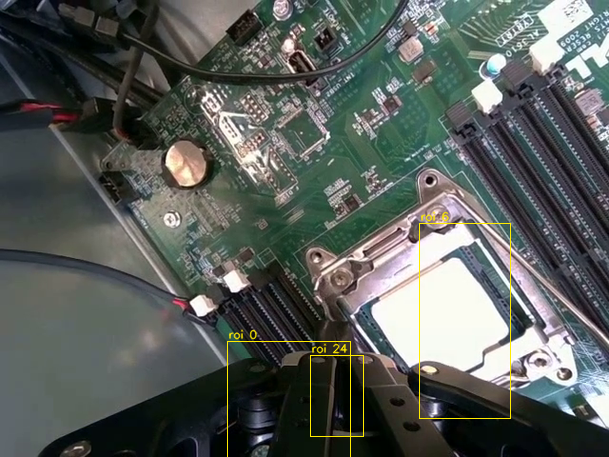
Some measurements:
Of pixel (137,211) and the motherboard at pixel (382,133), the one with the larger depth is pixel (137,211).
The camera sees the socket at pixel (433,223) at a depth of 0.143 metres.
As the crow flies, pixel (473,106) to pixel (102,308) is 0.153 metres.
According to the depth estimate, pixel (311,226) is 0.161 metres from the camera.
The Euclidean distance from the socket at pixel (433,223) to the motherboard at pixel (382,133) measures 0.040 metres.
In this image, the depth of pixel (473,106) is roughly 0.128 metres.
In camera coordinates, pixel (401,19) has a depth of 0.137 metres.
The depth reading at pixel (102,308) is 0.140 metres.
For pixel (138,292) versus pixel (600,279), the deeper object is pixel (138,292).
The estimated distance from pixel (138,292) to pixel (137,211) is 0.042 metres.
